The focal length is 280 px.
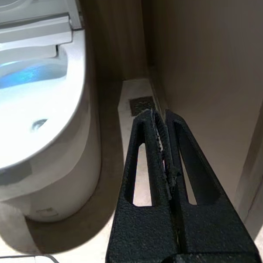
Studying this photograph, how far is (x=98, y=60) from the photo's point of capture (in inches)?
46.88

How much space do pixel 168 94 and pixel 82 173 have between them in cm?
39.7

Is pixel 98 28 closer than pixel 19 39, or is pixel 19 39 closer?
pixel 19 39

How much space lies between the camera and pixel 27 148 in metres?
0.51

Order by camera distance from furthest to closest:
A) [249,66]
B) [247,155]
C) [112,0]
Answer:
[112,0] → [247,155] → [249,66]

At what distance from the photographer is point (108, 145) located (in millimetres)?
1042

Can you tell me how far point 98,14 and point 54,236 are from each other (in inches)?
30.61

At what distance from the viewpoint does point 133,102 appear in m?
1.19

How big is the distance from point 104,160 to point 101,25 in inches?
20.30

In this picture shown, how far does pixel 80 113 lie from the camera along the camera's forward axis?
59.3 cm

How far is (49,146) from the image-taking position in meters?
0.52

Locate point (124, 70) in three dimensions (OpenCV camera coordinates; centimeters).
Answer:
(-3.5, -27.0, 125.5)

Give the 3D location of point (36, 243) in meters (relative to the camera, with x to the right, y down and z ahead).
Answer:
(-0.274, 0.324, 0.806)

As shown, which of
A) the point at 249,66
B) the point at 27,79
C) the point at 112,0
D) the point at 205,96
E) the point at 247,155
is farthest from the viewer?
the point at 112,0

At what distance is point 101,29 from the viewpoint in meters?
1.08

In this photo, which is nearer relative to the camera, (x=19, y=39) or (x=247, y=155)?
(x=247, y=155)

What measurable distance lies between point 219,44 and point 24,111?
687 millimetres

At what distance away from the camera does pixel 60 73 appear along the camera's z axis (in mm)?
826

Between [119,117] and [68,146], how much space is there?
1.904 feet

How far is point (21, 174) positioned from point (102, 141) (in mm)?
552

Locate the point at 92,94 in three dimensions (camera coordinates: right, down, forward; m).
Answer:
(-0.106, -0.099, 0.759)

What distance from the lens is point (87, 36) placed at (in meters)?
0.80

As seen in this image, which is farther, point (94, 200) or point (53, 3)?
point (94, 200)
